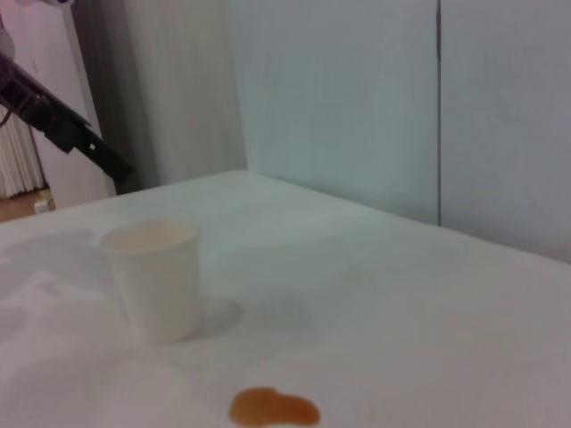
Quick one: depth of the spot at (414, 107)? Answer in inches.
Close to 22.4 in.
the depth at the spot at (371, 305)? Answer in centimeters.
It's 43.8 cm away.
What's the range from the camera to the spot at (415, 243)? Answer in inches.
It's 21.5 in away.
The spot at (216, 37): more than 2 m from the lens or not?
no
